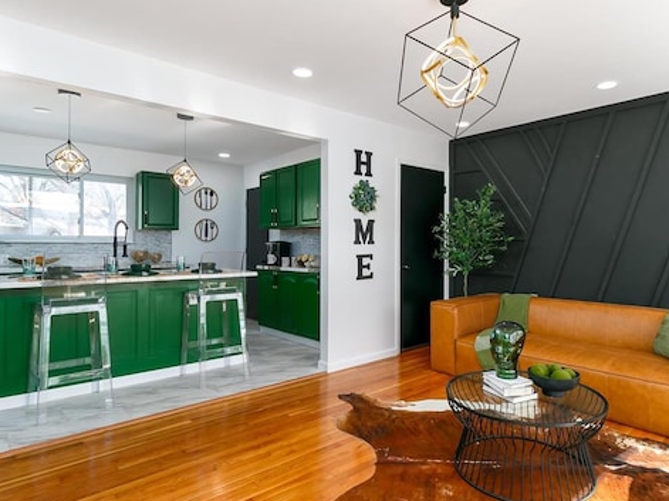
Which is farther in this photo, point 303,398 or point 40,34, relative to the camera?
point 303,398

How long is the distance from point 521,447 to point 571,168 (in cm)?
297

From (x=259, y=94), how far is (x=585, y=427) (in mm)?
3503

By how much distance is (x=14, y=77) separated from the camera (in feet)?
9.21

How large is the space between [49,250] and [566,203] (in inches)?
255

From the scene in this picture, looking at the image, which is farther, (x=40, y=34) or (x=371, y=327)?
(x=371, y=327)

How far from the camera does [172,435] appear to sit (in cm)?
294

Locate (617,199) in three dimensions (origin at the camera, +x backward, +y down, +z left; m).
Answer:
(-3.70, -0.51, -2.80)

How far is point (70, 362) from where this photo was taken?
3.59m

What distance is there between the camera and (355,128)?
4.36 m

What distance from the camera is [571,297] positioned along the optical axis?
160 inches

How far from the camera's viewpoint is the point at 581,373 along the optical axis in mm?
2875

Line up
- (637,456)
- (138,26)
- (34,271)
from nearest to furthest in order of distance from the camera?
(637,456), (138,26), (34,271)

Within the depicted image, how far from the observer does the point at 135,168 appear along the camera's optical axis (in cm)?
632

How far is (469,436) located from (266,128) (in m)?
3.00

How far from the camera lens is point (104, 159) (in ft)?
19.9

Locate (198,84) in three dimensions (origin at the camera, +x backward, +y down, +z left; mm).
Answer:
(-3381, -1349, 1079)

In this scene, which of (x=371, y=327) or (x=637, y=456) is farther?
(x=371, y=327)

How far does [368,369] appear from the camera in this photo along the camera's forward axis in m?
4.22

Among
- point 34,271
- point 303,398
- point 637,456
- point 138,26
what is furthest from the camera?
point 34,271

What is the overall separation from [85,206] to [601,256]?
6.58 meters

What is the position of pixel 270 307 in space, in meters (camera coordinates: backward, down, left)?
(-5.86, 0.78, 0.85)

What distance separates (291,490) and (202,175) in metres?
5.56
